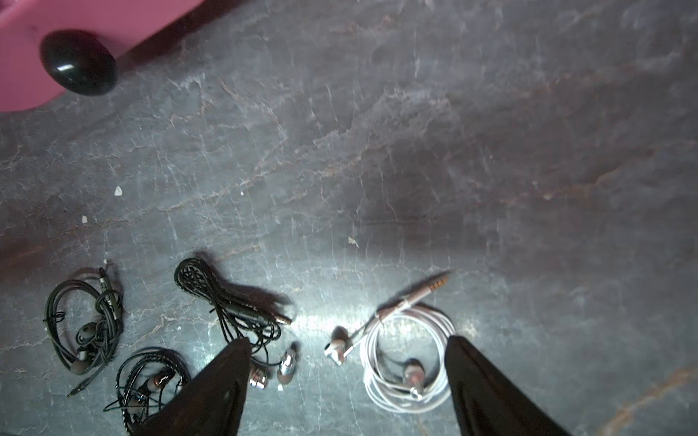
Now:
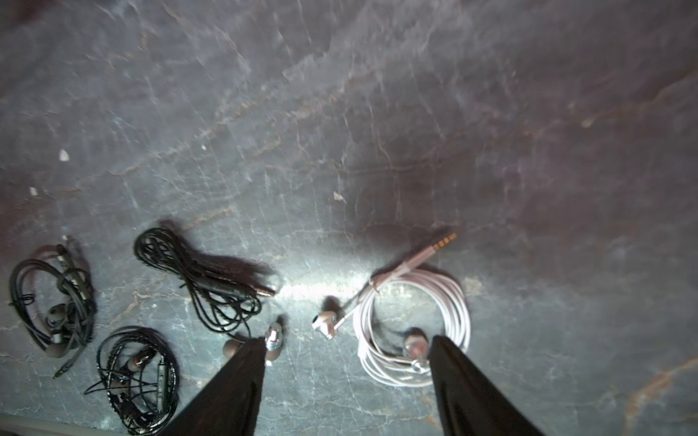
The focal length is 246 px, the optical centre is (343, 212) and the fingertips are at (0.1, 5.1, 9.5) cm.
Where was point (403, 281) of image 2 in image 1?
[404, 315]
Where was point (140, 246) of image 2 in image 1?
[179, 273]
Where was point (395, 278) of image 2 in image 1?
[398, 313]
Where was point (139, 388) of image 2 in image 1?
[156, 408]
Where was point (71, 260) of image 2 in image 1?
[109, 282]
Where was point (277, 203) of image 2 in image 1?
[300, 243]
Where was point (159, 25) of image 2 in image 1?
[217, 98]
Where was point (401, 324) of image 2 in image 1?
[401, 355]
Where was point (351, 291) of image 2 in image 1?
[359, 323]
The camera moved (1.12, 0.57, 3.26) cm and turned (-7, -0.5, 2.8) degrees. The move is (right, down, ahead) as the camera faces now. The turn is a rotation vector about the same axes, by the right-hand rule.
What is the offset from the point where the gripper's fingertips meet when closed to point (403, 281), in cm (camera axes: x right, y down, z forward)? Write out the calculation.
Same point in image 1: (404, 315)
Lens distortion: small
With the camera's turn undone = (404, 315) rotated by (7, 0.5, -2.8) degrees = (408, 278)
Shift in x = 408 − 403 = 5 px, too small to triangulate
Estimated depth ≈ 14.2 cm
Right of the camera ≈ 3.5 cm
Down from the camera ≈ 3.7 cm
From the fingertips = (right, down, depth) − fingertips = (3.5, 3.7, 14.2) − (0.1, 5.1, 9.5) = (3.4, -1.4, 4.7) cm
Would closing now pinch that exact spot? no
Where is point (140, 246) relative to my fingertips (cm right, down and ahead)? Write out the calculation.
Same point in image 1: (179, 273)
Lens distortion: small
With the camera's turn undone = (179, 273) rotated by (7, 0.5, -2.8) degrees = (188, 249)
Shift in x = 188 − 140 = 48 px
Pixels from centre = 188 − 343 = -155 px
Depth = (focal length × move right − pixels from centre × move ahead) / shift = (246 × 1.12 − (-155) × 3.26) / 48 = (275.52 − (-505.3)) / 48 = 780.82 / 48 = 16.3 cm
Right of the camera ≈ -13.5 cm
Down from the camera ≈ 2.1 cm
From the fingertips = (right, down, depth) − fingertips = (-13.5, 2.1, 16.3) − (0.1, 5.1, 9.5) = (-13.6, -3.0, 6.8) cm
Would closing now pinch that exact spot? no
